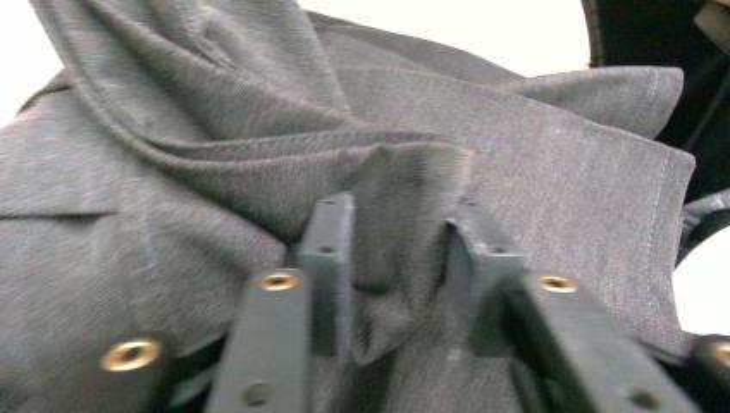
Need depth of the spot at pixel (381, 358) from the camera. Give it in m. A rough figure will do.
0.10 meters

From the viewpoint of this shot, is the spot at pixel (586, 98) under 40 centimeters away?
Yes

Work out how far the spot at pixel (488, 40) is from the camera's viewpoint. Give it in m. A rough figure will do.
0.28 meters

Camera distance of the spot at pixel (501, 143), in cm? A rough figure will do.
15 centimeters

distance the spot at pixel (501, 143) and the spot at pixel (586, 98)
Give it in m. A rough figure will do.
0.05 meters

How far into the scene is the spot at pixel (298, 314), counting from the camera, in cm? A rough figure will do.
6 centimeters

